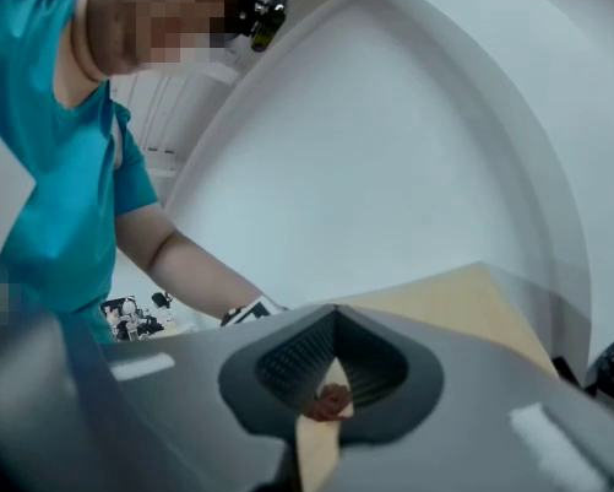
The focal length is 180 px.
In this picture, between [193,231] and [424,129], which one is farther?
[193,231]

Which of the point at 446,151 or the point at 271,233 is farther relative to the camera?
the point at 271,233

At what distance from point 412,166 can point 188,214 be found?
105.26 inches

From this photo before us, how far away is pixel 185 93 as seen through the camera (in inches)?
54.55

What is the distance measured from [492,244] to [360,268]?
61.4 cm

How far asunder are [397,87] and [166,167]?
2.793 m

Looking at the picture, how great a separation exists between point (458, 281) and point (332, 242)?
0.637m

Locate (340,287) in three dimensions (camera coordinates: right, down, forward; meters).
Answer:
(0.182, 0.237, 1.030)

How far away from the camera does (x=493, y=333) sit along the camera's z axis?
0.802 feet

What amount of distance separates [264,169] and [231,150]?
551 millimetres

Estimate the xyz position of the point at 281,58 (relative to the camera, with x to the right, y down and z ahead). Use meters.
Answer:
(-0.258, -1.419, 1.012)

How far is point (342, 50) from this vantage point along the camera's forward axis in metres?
0.731

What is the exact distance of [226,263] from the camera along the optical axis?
1804 millimetres

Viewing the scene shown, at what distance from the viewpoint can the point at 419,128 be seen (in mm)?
614

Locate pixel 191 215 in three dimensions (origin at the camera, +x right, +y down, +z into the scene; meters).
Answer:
(-1.515, -0.362, 2.258)

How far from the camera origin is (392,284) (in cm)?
83.1

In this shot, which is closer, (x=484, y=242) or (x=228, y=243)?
(x=484, y=242)

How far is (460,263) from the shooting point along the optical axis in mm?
625

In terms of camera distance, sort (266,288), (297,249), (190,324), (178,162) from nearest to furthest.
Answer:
(297,249)
(266,288)
(190,324)
(178,162)

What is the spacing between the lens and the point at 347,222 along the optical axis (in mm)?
930

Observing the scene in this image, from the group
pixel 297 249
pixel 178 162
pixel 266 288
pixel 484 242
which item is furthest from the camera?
pixel 178 162

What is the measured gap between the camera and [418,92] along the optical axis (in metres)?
0.569

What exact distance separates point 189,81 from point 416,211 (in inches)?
88.76
